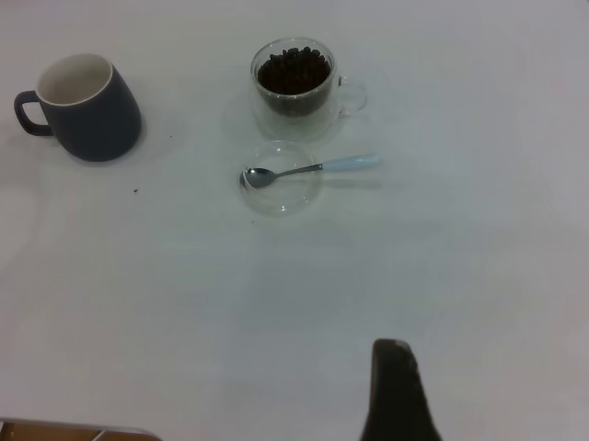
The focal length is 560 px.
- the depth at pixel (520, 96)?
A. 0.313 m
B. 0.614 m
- B
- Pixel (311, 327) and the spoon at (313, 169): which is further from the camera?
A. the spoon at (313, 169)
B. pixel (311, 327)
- A
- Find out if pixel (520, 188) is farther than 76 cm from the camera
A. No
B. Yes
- A
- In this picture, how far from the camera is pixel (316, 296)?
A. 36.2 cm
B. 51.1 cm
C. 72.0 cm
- B
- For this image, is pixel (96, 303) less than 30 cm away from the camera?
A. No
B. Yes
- A
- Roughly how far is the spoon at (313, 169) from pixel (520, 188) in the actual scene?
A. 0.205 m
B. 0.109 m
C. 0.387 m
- A
